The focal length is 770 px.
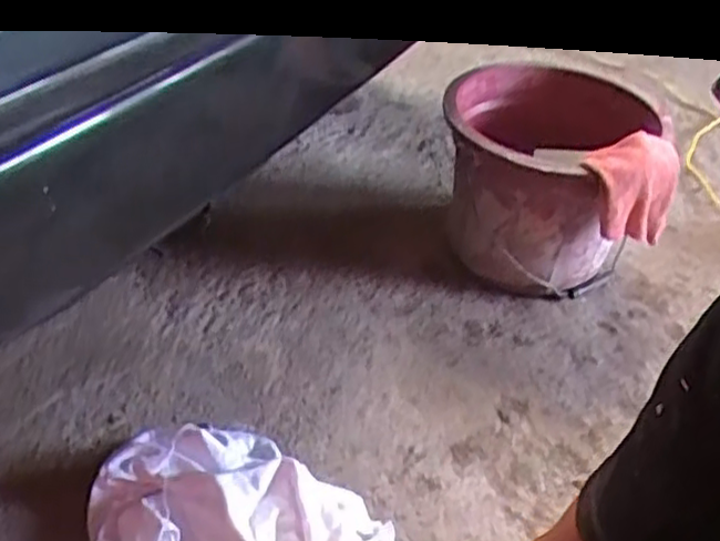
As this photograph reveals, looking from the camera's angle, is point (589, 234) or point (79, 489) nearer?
point (79, 489)

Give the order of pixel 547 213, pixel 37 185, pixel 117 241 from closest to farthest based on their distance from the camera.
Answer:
pixel 37 185 < pixel 117 241 < pixel 547 213

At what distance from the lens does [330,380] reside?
34.15 inches

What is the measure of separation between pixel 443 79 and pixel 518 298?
0.63 meters

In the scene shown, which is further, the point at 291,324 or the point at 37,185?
the point at 291,324

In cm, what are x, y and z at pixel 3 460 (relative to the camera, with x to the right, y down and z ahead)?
(-35.9, 19.1, 77.4)

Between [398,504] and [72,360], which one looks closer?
[398,504]

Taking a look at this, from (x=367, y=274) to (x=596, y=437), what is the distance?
0.36 m

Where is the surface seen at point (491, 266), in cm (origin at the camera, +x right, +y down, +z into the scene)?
(16.5, -0.5, 96.5)

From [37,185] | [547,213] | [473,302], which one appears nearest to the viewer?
[37,185]

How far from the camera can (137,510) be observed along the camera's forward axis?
685 millimetres

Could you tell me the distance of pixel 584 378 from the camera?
0.89 m

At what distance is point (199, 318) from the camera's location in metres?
0.94

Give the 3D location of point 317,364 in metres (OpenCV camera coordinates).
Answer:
(-0.049, 0.108, 0.888)

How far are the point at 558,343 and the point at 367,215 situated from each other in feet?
1.10

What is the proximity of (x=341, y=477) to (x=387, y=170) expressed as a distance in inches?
23.00

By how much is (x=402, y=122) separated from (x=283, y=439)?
2.157 feet

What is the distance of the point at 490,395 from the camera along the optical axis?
0.88m

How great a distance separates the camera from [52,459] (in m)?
0.76

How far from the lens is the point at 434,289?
100.3cm

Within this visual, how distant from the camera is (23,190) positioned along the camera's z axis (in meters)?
0.38

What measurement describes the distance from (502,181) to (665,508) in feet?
1.91

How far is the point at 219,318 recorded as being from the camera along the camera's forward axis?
94.0 cm
